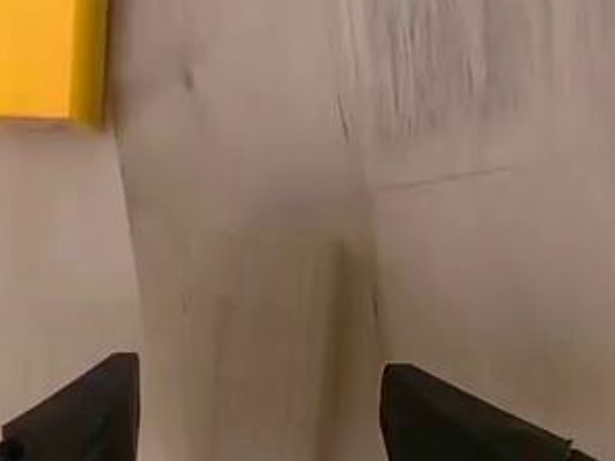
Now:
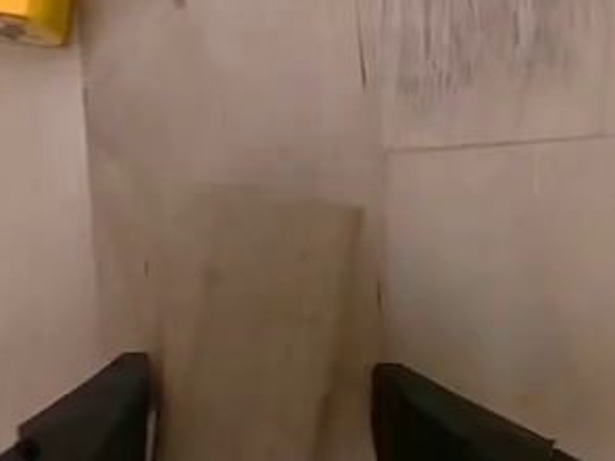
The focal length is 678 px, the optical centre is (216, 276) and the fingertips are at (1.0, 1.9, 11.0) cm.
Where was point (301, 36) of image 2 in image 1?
[290, 101]
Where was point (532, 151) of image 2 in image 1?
[497, 175]
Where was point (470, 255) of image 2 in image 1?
[448, 266]
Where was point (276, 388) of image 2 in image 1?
[285, 390]
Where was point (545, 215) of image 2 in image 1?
[511, 228]
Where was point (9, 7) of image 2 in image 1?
[56, 112]
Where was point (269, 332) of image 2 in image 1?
[277, 345]
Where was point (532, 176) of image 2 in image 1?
[497, 195]
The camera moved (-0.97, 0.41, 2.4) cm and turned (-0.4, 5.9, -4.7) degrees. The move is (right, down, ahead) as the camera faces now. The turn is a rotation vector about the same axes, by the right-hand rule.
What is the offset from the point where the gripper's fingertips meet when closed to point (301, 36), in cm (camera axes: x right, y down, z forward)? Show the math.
Match in image 1: (290, 101)
Lens distortion: small
Without the rotation = (290, 101) rotated by (0.4, -5.9, 4.7) degrees = (234, 101)
Shift in x = 234 - 301 = -67 px
Pixels from centre = 234 - 216 = 18 px
Depth = (focal length * move right - pixels from centre * move ahead) / shift = (678 * (-0.97) - 18 * 2.4) / (-67) = (-657.66 - 43.2) / (-67) = -700.86 / (-67) = 10.5 cm
Right of the camera = (x - centre x) * depth / focal length = (301 - 216) * 10.5 / 678 = 1.3 cm
Down from the camera = (y - centre y) * depth / focal length = (36 - 276) * 10.5 / 678 = -3.7 cm
From the fingertips = (right, down, depth) - fingertips = (1.3, -3.7, 10.5) - (1.0, 1.9, 11.0) = (0.3, -5.6, -0.5) cm
Would closing now pinch that exact spot? no
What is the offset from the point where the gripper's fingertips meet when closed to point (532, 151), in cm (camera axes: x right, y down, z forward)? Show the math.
Match in image 1: (497, 175)
Lens distortion: small
Without the rotation = (497, 175) rotated by (0.4, -5.9, 4.7) degrees = (426, 194)
Shift in x = 426 - 532 = -106 px
Pixels from centre = 426 - 216 = 210 px
Depth = (focal length * move right - pixels from centre * move ahead) / shift = (678 * (-0.97) - 210 * 2.4) / (-106) = (-657.66 - 504) / (-106) = -1161.66 / (-106) = 11.0 cm
Right of the camera = (x - centre x) * depth / focal length = (532 - 216) * 11.0 / 678 = 5.1 cm
Down from the camera = (y - centre y) * depth / focal length = (151 - 276) * 11.0 / 678 = -2.0 cm
From the fingertips = (right, down, depth) - fingertips = (5.1, -2.0, 11.0) - (1.0, 1.9, 11.0) = (4.1, -3.9, 0.0) cm
Would closing now pinch that exact spot? no
